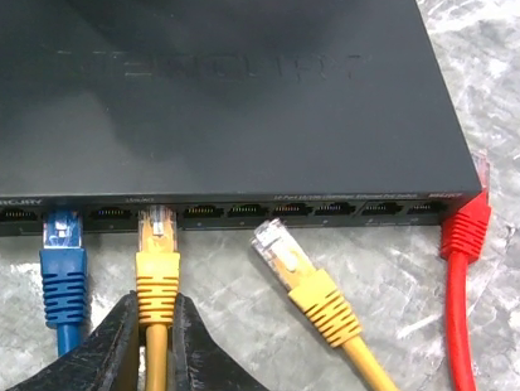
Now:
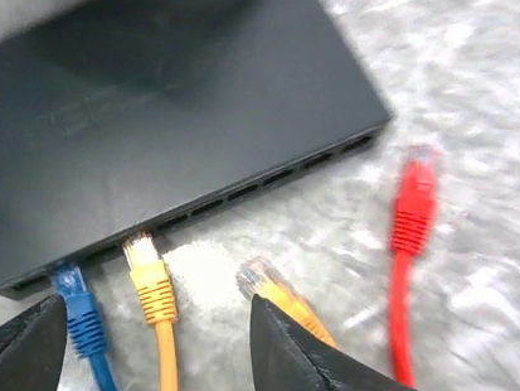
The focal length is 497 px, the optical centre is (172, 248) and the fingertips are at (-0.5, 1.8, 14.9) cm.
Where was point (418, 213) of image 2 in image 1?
[477, 217]
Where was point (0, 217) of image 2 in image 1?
[13, 129]
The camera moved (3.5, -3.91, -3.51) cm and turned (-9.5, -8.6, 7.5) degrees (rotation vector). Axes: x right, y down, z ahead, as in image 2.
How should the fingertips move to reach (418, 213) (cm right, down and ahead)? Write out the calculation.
Same point in image 1: (477, 217)
Lens distortion: small
With the camera's turn undone = (477, 217) rotated by (9.5, 8.6, -7.5) degrees = (590, 72)
Shift in x = 590 - 418 = 172 px
Pixels from centre = 590 - 172 = 418 px
Depth = (focal length * move right - pixels from centre * move ahead) / shift = (497 * 3.5 - 418 * (-3.51)) / 172 = (1739.5 - (-1467.18)) / 172 = 3206.68 / 172 = 18.6 cm
Right of the camera = (x - centre x) * depth / focal length = (418 - 172) * 18.6 / 497 = 9.2 cm
Down from the camera = (y - centre y) * depth / focal length = (213 - 248) * 18.6 / 497 = -1.3 cm
From the fingertips = (right, down, depth) - fingertips = (9.2, -1.3, 18.6) - (-0.5, 1.8, 14.9) = (9.7, -3.1, 3.7) cm
Between the fingers? no
